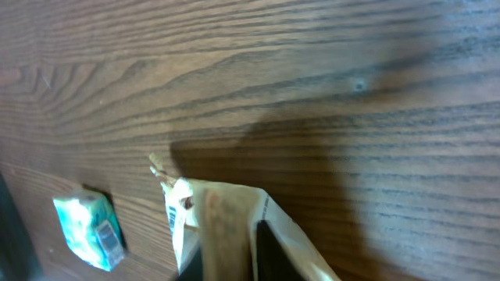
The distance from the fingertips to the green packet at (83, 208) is 20.0 cm.
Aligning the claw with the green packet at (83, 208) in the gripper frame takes 14.9 cm left and 8.0 cm down.
